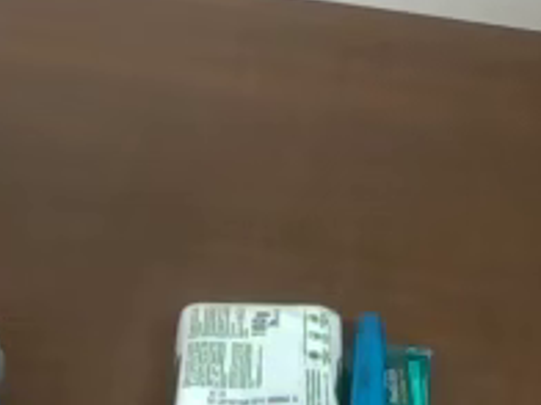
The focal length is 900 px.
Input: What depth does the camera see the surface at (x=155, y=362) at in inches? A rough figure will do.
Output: That's 13 inches.
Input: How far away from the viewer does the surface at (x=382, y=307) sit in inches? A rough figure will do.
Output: Depth: 14 inches.
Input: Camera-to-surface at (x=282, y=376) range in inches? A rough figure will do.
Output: I'd estimate 11 inches.
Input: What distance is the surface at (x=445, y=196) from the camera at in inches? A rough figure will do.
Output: 17 inches or so.
